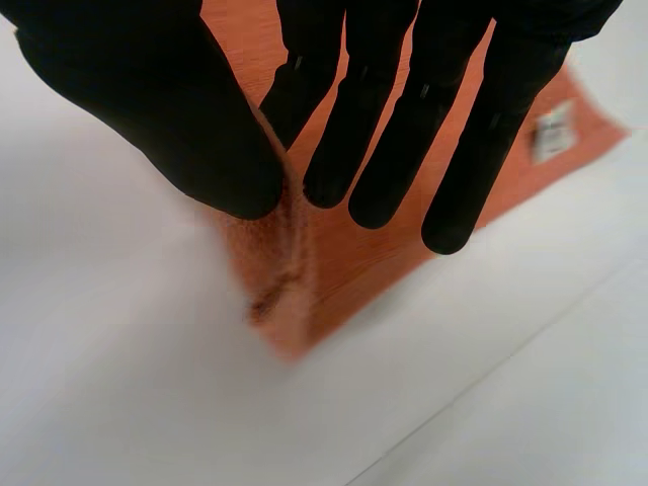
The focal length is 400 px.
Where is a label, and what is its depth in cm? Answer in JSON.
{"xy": [552, 131], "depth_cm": 29.1}
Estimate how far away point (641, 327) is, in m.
0.262
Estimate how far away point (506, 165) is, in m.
0.268
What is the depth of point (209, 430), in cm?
17.6
